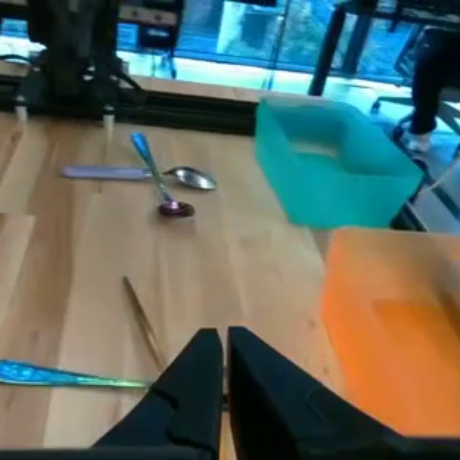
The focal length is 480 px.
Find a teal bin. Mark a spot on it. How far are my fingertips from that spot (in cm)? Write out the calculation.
Where the fingertips would meet: pixel (225, 348), depth ≈ 10.9 cm
Teal bin: pixel (344, 179), depth ≈ 44.9 cm
Ahead = object depth - fingertip depth = 44.9 - 10.9 = 34.0 cm
Right of the fingertips ≈ 14.5 cm
Down from the fingertips ≈ -10.1 cm
Total distance = √(ahead² + right² + down²) = √(34.0² + 14.5² + (-10.1)²) = 38.3 cm
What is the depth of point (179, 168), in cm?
52.9
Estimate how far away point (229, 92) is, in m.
0.734
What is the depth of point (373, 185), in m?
0.456
